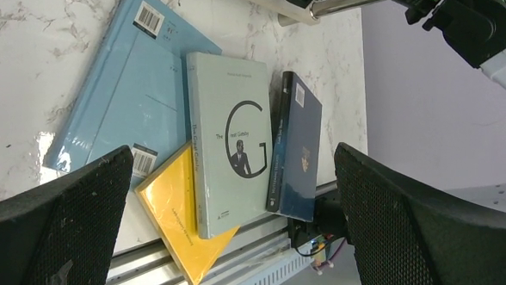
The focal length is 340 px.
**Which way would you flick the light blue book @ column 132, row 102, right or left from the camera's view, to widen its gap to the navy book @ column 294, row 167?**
Left.

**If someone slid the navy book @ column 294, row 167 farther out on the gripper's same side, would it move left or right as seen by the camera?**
Right.

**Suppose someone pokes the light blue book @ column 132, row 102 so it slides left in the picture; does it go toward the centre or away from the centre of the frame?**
Away from the centre.

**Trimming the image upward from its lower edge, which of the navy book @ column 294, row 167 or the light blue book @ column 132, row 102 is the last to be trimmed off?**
The light blue book.

